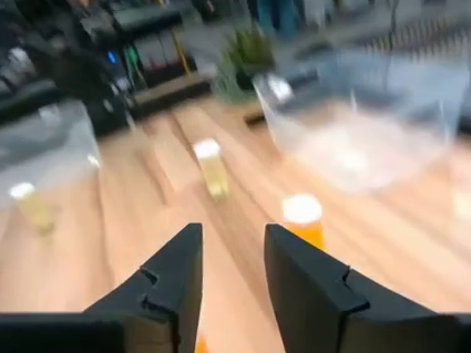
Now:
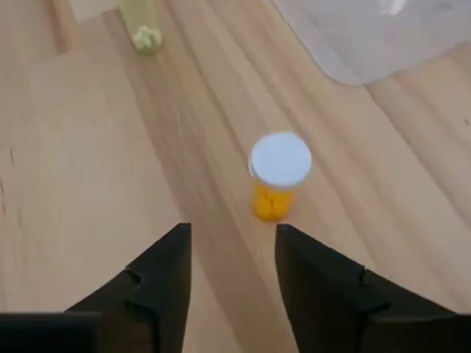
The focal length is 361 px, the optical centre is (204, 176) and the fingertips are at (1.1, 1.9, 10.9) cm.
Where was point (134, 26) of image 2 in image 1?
[211, 182]
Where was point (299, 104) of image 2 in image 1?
[328, 211]
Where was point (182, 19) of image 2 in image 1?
[242, 180]
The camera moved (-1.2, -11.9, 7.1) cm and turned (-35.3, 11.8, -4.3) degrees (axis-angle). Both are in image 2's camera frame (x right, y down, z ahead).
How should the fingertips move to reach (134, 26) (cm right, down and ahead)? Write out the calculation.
In image 1: (211, 182)
Lens distortion: small
Corrected for the turn = (211, 182) rotated by (35.3, -11.8, 4.3) degrees = (136, -77)
Parallax in y = -77 - 26 = -103 px
Pixels from centre = -77 - 176 = -253 px
Depth = (focal length × move down - pixels from centre × move ahead) / parallax = (361 × (-11.9) - (-253) × 7.1) / (-103) = (-4295.9 - (-1796.3)) / (-103) = -2499.6 / (-103) = 24.3 cm
Right of the camera = (x - centre x) × depth / focal length = (134 - 204) × 24.3 / 361 = -4.7 cm
Down from the camera = (y - centre y) × depth / focal length = (26 - 176) × 24.3 / 361 = -10.1 cm
From the fingertips = (right, down, depth) - fingertips = (-4.7, -10.1, 24.3) - (1.1, 1.9, 10.9) = (-5.8, -12.0, 13.4) cm
Between the fingers? no
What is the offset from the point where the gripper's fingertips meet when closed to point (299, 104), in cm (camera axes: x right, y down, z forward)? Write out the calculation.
In image 1: (328, 211)
Lens distortion: small
Corrected for the turn = (328, 211) rotated by (35.3, -11.8, 4.3) degrees = (264, -19)
Parallax in y = -19 - 104 = -123 px
Pixels from centre = -19 - 176 = -195 px
Depth = (focal length × move down - pixels from centre × move ahead) / parallax = (361 × (-11.9) - (-195) × 7.1) / (-123) = (-4295.9 - (-1384.5)) / (-123) = -2911.4 / (-123) = 23.7 cm
Right of the camera = (x - centre x) × depth / focal length = (299 - 204) × 23.7 / 361 = 6.2 cm
Down from the camera = (y - centre y) × depth / focal length = (104 - 176) × 23.7 / 361 = -4.7 cm
From the fingertips = (right, down, depth) - fingertips = (6.2, -4.7, 23.7) - (1.1, 1.9, 10.9) = (5.1, -6.6, 12.8) cm
Between the fingers? no
